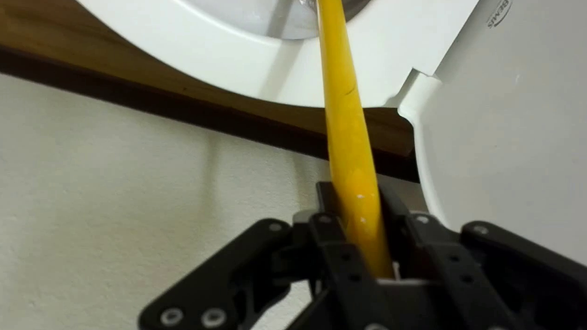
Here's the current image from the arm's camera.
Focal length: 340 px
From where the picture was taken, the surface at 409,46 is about 0.361 meters away.
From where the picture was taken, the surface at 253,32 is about 0.420 meters away.
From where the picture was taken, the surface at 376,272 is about 0.129 meters away.
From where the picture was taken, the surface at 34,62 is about 0.801 meters away.
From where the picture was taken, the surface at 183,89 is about 0.874 meters away.
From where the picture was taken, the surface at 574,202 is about 0.236 meters away.
